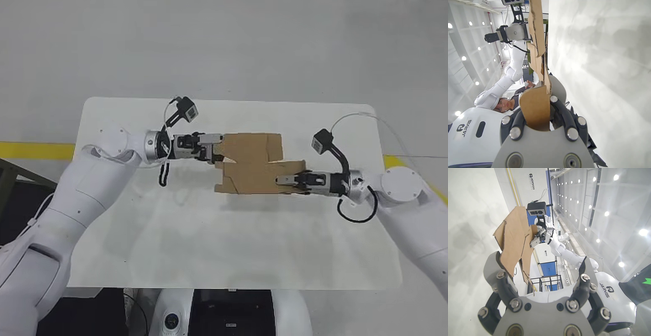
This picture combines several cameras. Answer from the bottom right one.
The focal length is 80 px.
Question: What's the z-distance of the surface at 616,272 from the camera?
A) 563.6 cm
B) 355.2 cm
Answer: B

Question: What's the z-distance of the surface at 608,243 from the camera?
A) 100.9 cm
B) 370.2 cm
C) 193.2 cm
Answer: B

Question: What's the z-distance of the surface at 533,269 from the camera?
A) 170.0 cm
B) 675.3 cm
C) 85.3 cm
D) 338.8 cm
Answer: D

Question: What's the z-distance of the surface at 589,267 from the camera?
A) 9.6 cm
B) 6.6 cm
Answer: A

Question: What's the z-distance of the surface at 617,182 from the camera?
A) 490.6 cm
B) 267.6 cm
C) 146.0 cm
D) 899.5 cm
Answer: B

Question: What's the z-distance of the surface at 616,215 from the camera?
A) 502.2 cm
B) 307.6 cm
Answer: B

